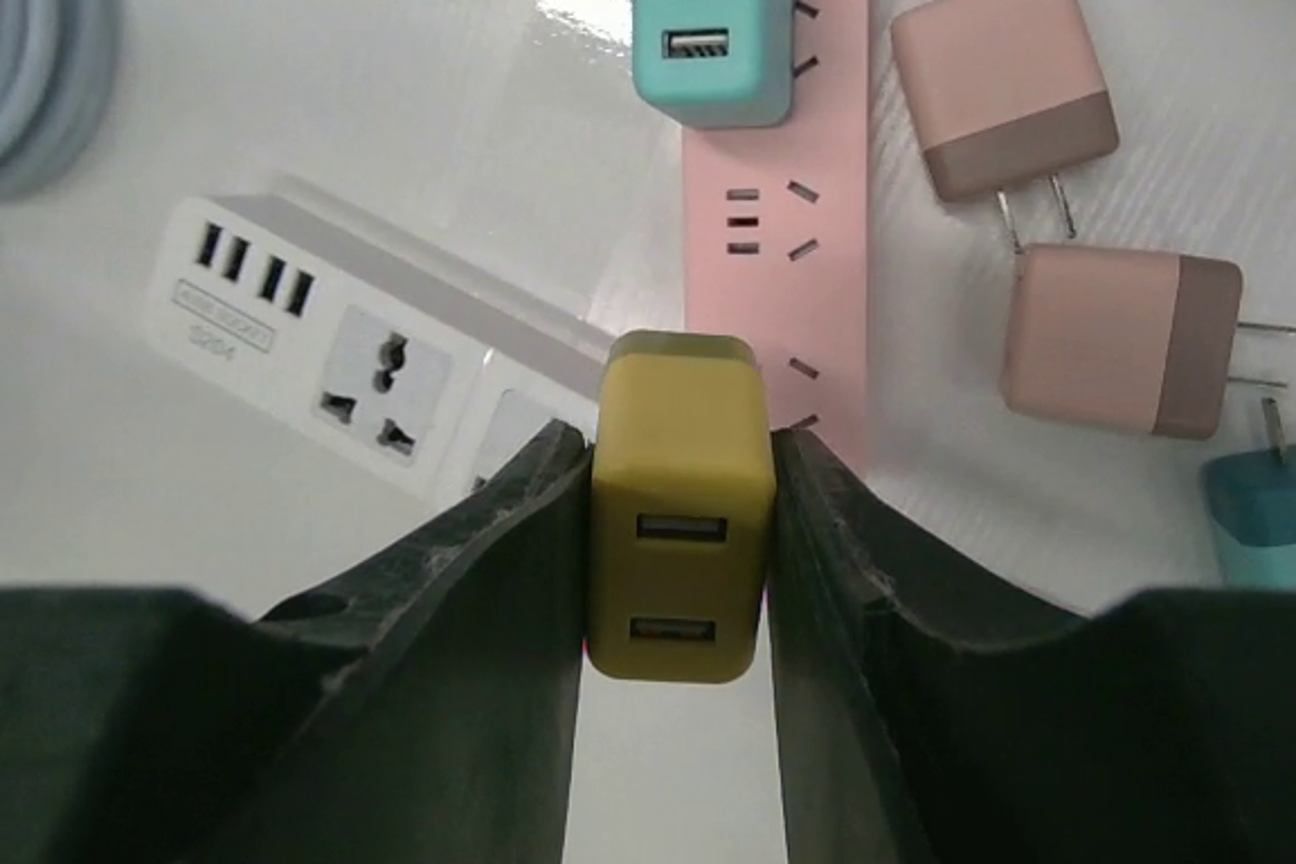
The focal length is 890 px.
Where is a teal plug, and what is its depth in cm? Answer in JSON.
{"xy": [712, 55], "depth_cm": 16.3}
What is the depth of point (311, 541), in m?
0.280
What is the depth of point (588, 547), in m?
0.132
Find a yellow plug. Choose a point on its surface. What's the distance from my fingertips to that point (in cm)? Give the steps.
Where the fingertips would meet: at (679, 439), depth ≈ 14.9 cm
Yellow plug: at (682, 502), depth ≈ 11.9 cm
Ahead = object depth − fingertip depth = 11.9 − 14.9 = -3.0 cm
Right of the fingertips ≈ 0.1 cm
Down from the fingertips ≈ 0.5 cm
Distance = √(ahead² + right² + down²) = √((-3.0)² + 0.1² + 0.5²) = 3.0 cm
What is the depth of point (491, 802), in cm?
7.8
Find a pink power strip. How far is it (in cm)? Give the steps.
Location: (777, 199)
Edge pixels: (685, 132), (867, 133)
Apparent size = √((867 − 685)² + (133 − 132)²) = 182 px
Real size ≈ 4.3 cm
Distance from the camera = focal length × real size / apparent size = 890 × 4.3 / 182 = 21.0 cm
